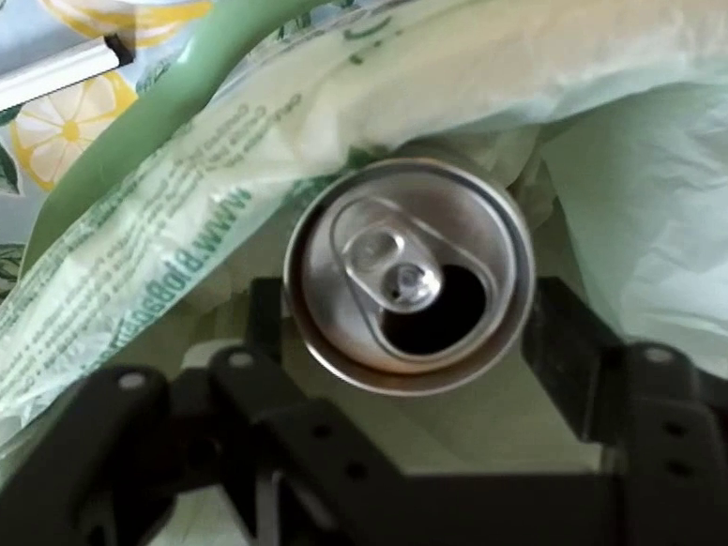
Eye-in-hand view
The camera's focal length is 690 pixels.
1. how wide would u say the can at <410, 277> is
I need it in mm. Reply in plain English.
That'd be about 55 millimetres.
